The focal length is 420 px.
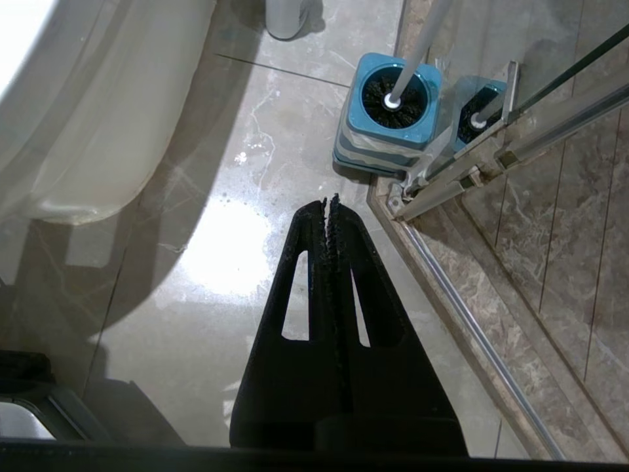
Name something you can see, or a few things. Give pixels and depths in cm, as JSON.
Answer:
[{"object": "brush handle", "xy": [419, 46], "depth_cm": 40.3}, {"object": "brush holder", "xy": [390, 115], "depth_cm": 51.6}]

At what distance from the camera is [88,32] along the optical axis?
0.946 feet

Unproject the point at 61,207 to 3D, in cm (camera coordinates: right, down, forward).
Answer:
(-33.8, -3.8, 53.6)

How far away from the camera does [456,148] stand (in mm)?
431

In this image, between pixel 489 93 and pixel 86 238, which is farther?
pixel 86 238

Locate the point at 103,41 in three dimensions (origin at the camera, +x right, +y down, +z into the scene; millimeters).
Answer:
(-168, -154, 323)

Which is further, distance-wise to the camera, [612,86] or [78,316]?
[78,316]

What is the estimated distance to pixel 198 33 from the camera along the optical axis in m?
0.63

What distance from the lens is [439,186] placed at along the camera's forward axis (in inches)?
18.28

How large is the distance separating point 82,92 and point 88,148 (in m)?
0.16

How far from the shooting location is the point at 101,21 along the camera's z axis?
30.2cm

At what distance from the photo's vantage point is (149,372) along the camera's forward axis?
589 millimetres

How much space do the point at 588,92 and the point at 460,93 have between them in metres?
0.20

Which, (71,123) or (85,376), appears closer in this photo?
(71,123)

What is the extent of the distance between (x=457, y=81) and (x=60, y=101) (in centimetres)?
38.4

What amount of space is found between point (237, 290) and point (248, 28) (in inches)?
16.50

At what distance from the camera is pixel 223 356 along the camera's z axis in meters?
0.60

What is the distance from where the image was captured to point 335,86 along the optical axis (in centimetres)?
68.6
